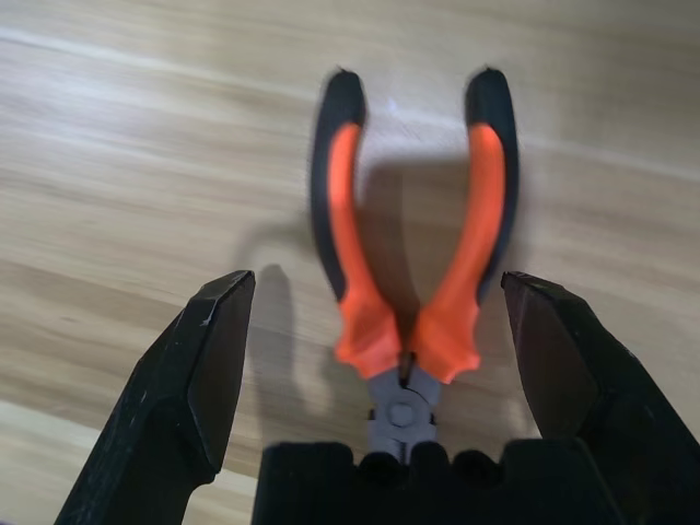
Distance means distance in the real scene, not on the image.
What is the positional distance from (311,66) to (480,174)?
0.065 m

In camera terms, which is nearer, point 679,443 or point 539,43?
point 679,443

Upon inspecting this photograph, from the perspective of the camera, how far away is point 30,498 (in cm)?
17.4

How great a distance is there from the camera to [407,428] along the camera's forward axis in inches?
5.27

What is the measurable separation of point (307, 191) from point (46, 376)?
128mm

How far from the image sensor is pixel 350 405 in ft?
0.486

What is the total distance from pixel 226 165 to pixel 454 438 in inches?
4.71

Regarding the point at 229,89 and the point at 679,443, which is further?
the point at 229,89

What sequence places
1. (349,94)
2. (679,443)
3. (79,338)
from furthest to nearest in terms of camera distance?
(79,338)
(349,94)
(679,443)

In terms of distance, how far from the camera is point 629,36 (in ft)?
0.405

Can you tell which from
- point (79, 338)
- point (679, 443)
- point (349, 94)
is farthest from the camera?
point (79, 338)

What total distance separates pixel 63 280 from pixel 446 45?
16.0 cm

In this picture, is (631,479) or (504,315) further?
(504,315)

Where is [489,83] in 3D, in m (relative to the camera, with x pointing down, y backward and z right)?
(-0.051, -0.124, 0.041)

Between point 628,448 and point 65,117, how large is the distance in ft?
0.633

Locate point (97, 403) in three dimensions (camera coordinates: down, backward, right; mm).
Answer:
(56, -165, -96)

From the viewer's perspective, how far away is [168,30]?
147mm

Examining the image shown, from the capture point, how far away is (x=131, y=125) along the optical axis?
0.153 m

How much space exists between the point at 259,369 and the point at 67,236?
8.9 centimetres

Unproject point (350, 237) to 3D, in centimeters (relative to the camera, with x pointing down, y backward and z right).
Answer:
(-0.6, -13.0, 0.2)

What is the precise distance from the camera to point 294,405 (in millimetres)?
152

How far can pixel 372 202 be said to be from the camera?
14.1 centimetres

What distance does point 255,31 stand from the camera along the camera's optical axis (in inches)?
5.60
